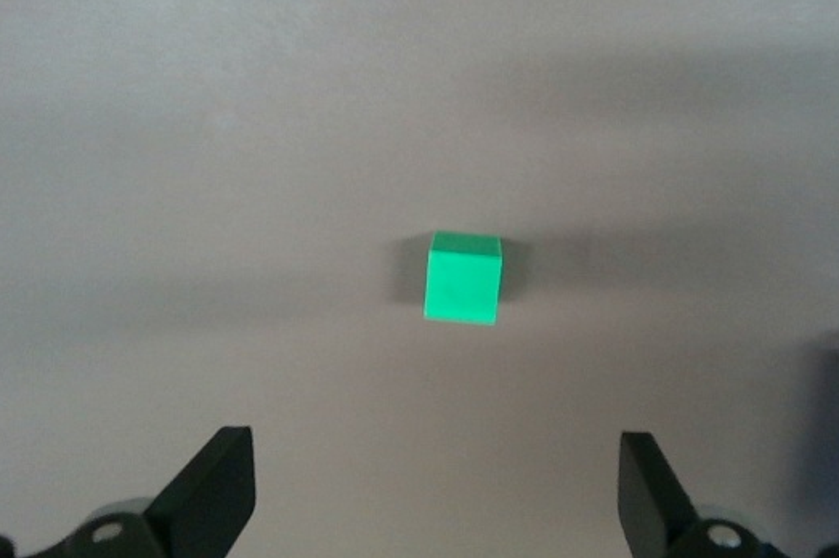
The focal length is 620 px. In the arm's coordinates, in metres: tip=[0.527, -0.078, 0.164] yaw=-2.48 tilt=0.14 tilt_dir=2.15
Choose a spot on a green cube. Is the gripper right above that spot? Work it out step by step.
Green cube: at (462, 274)
Going straight down, the gripper lands at: (457, 301)
Gap right in the picture ≈ 0.003 m
Gap up in the picture ≈ 0.013 m
Picture right, in the arm's axes = (cos(yaw), sin(yaw)) = (cos(-2.48), sin(-2.48)) = (-0.789, -0.614)
Picture up, in the arm's axes = (-sin(yaw), cos(yaw)) = (0.614, -0.789)
Move = gap right * picture right + gap up * picture up = 0.003 * (-0.789, -0.614) + 0.013 * (0.614, -0.789) = (0.006, -0.012) m
New position = tip + move = (0.527, -0.078) + (0.006, -0.012) = (0.533, -0.090) m
Distance to move = sqrt(0.006^2 + (-0.012)^2) = 0.013 m
Lined up (within 0.02 m)? 0.013 < 0.02, so yes
